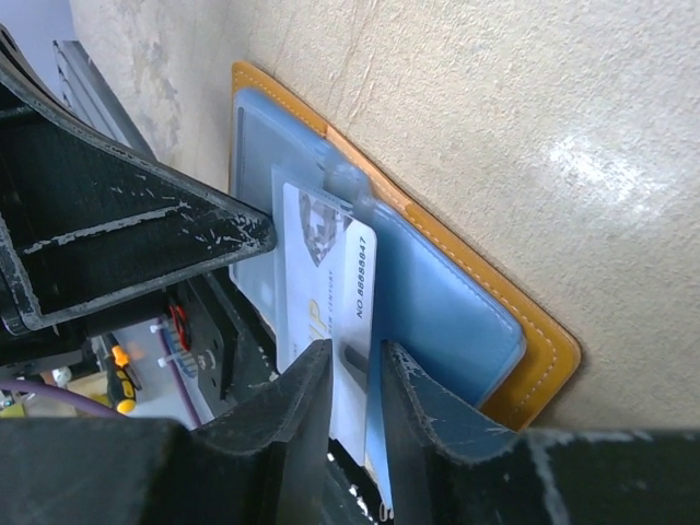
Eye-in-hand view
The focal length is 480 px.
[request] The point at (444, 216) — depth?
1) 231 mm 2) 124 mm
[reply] 2
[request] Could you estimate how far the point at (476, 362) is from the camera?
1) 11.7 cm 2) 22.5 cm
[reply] 1
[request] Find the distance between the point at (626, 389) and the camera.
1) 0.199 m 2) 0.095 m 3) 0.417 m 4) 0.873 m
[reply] 2
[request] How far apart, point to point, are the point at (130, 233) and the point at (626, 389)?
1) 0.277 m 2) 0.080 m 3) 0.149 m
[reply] 3
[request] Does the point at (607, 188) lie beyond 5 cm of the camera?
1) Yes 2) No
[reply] 1
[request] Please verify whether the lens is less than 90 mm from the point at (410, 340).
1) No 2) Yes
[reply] 1
